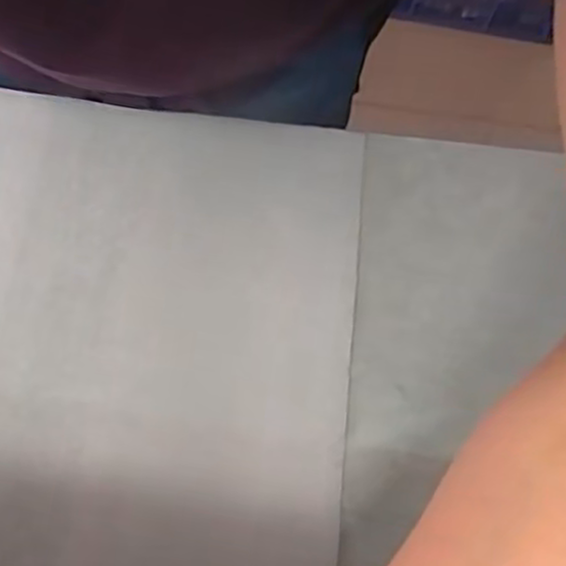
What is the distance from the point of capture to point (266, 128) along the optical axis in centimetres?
49.6

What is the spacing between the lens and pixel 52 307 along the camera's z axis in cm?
42.6

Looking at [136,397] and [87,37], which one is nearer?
[87,37]

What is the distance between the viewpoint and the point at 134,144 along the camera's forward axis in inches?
18.66

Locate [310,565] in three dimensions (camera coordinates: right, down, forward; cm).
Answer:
(1.2, 14.3, 38.2)

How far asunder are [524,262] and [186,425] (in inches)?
9.14

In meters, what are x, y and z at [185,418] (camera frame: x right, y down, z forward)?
(-0.056, 0.076, 0.409)

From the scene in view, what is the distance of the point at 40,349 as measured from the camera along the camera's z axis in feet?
1.359

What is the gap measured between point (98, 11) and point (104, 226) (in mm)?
197

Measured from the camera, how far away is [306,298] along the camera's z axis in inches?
17.71

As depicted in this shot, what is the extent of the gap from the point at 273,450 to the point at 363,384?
67mm

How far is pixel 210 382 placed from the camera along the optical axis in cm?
42.1

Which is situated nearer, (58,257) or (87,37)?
(87,37)

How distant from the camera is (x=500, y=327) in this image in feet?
1.517

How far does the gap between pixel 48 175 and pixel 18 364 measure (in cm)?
13.0

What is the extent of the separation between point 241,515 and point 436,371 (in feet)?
0.464

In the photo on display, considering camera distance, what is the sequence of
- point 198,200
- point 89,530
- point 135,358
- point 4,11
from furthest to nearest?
point 198,200, point 135,358, point 89,530, point 4,11

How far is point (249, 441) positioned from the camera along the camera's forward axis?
410 millimetres

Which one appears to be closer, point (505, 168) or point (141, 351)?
point (141, 351)

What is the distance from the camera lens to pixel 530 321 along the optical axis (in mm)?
463

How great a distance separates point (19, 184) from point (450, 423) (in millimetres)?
300

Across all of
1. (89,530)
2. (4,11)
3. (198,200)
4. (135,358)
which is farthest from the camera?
(198,200)

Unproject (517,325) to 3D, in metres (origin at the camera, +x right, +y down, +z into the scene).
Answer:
(0.135, 0.025, 0.463)
